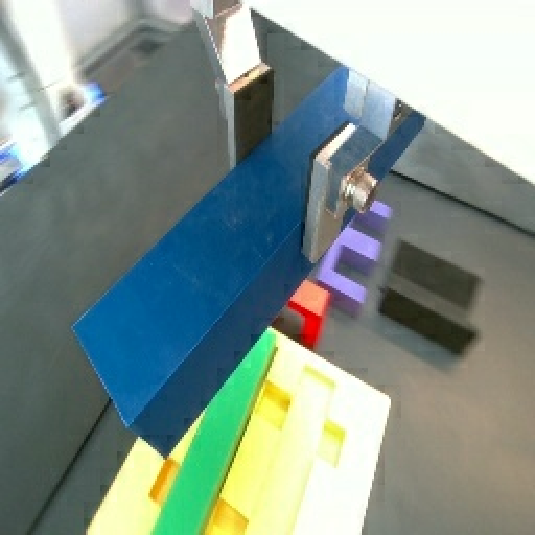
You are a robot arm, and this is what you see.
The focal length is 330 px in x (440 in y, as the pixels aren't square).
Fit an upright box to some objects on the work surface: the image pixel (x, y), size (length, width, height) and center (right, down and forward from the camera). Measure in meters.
- black block: [425, 293]; [0.117, 0.091, 0.048]; [0.230, 0.028, 0.464] m

